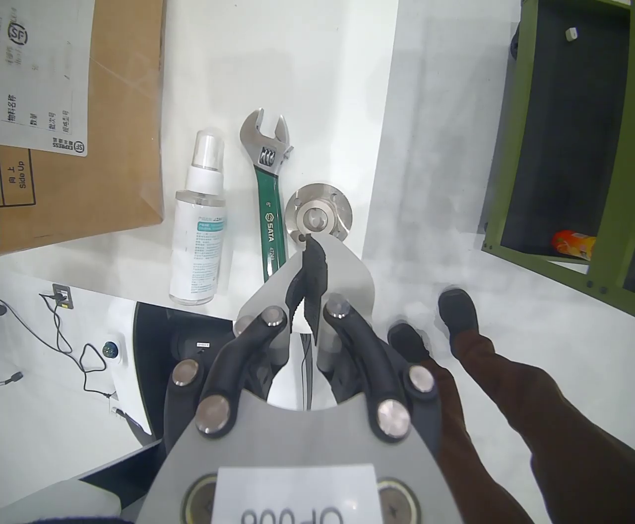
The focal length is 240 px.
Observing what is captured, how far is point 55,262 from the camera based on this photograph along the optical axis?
0.885 ft

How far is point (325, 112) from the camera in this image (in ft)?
0.60

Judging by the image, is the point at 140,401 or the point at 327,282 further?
the point at 140,401

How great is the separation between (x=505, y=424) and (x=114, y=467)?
4.273 feet

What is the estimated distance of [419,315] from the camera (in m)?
0.84

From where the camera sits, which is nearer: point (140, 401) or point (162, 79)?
point (162, 79)

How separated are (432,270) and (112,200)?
84.7cm

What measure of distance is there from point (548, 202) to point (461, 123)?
326 mm

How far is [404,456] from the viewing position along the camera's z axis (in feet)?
0.16

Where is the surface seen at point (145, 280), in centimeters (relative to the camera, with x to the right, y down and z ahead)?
(-17.5, 2.9, 25.1)

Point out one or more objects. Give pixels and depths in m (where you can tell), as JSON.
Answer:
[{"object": "round metal flange", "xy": [317, 218], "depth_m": 0.185}, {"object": "green-handled wrench", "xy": [269, 198], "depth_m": 0.199}, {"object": "clear spray bottle", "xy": [198, 234]}, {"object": "green rack", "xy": [517, 149], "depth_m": 0.556}]

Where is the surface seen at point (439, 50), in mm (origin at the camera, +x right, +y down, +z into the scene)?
(375, -581, 630)

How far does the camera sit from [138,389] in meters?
0.65

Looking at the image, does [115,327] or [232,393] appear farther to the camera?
[115,327]

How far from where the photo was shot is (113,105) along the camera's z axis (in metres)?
0.16

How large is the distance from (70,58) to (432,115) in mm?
805

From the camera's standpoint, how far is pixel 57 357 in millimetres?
1195

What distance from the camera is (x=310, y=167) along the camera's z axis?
194mm
